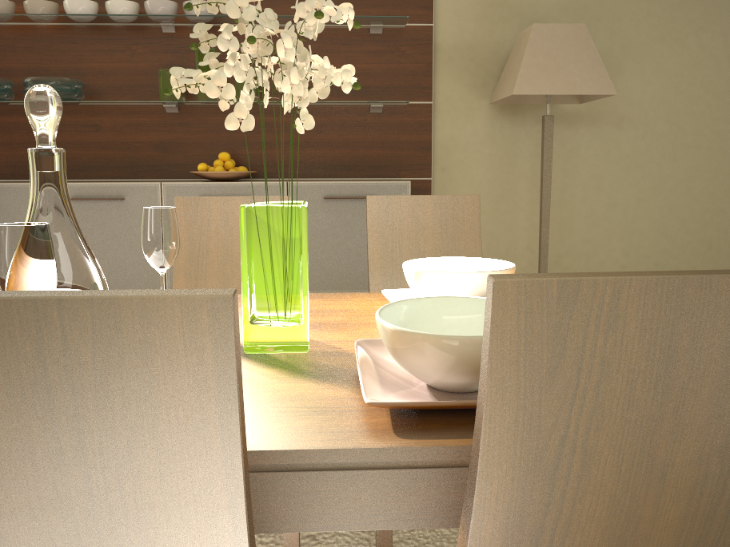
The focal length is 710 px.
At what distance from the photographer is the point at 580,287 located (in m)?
0.55

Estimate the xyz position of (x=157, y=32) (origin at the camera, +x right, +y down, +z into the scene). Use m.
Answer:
(-1.08, -1.26, 3.69)

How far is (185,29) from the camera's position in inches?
146

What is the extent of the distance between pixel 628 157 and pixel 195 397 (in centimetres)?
388

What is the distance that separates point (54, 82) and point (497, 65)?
2.27m

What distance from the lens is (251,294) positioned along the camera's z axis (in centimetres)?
117

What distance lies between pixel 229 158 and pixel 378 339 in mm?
2670

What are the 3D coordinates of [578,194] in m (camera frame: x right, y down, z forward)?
(1.19, -0.44, 3.98)

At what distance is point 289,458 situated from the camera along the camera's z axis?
0.79 metres

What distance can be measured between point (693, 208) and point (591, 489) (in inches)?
151

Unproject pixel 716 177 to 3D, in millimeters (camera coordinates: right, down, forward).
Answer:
(1977, -540, 4006)

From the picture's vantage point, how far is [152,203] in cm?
348

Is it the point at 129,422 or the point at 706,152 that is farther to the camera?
the point at 706,152

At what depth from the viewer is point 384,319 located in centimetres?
101

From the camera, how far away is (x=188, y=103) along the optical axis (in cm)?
356

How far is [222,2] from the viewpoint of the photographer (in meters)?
1.09

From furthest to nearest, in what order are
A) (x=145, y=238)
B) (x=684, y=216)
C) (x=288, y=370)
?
1. (x=684, y=216)
2. (x=145, y=238)
3. (x=288, y=370)

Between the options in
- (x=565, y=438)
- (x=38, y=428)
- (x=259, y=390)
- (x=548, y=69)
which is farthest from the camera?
(x=548, y=69)

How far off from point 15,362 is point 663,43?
4.10 meters

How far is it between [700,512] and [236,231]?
1.68 metres

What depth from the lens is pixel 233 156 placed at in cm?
380

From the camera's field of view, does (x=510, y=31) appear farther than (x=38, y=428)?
Yes

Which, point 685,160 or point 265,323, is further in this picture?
point 685,160
